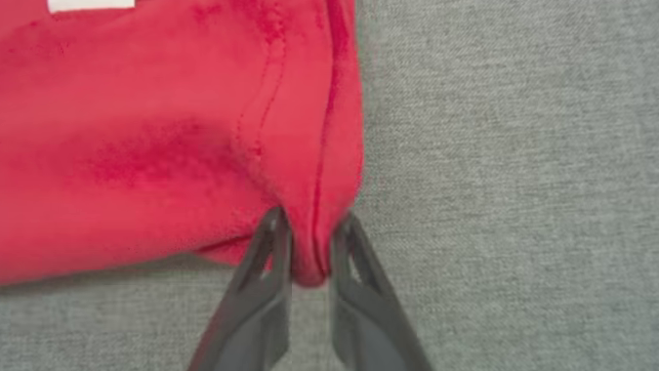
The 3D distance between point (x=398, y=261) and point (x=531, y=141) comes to 2 inches.
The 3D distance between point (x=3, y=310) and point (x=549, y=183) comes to 6 inches.
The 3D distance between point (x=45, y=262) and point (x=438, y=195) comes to 4 inches.
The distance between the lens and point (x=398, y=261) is 5 inches.
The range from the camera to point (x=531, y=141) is 5 inches.
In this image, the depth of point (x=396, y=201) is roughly 5 inches.
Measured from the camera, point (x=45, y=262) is 5 inches away.
